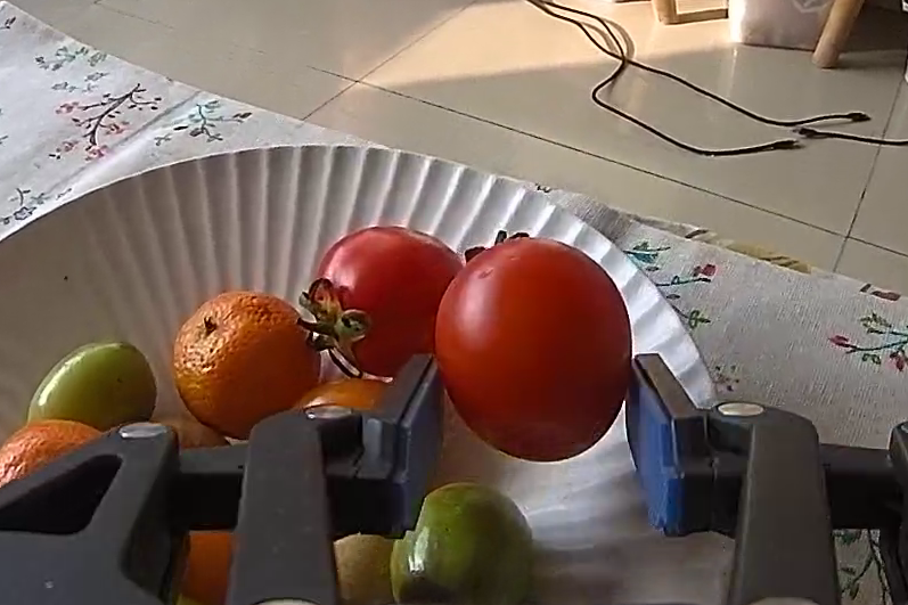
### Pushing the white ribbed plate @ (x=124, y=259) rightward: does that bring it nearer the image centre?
yes

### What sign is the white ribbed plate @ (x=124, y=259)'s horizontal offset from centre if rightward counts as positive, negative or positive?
negative

